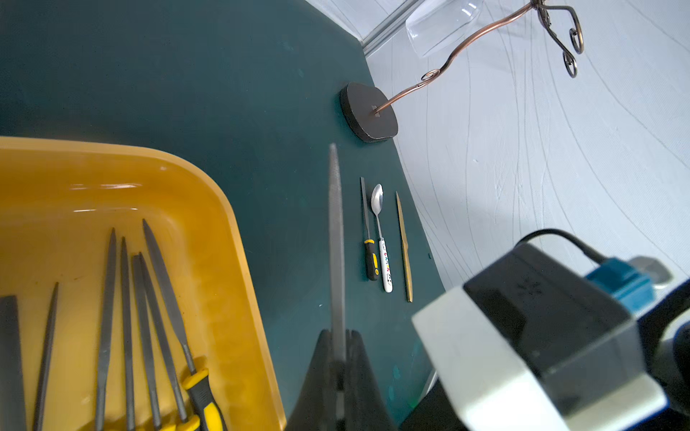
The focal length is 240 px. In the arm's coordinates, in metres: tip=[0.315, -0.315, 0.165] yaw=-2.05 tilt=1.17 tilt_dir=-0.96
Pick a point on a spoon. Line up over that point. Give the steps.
Spoon: pixel (377, 196)
Going straight down, the gripper lands at: (196, 346)
Gap right in the image ~ 0.245 m
Gap up in the image ~ 0.224 m
Image right, in the arm's axes = (cos(yaw), sin(yaw)) = (cos(-2.05), sin(-2.05)) = (-0.461, -0.887)
Image up, in the arm's axes = (-sin(yaw), cos(yaw)) = (0.887, -0.461)
Move = gap right * image right + gap up * image up = 0.245 * (-0.461, -0.887) + 0.224 * (0.887, -0.461) = (0.086, -0.321) m
New position = tip + move = (0.315, -0.315) + (0.086, -0.321) = (0.401, -0.636) m
Distance to move = sqrt(0.086**2 + (-0.321)**2) = 0.332 m
Lined up already (within 0.02 m)? 0.332 >= 0.02, so no
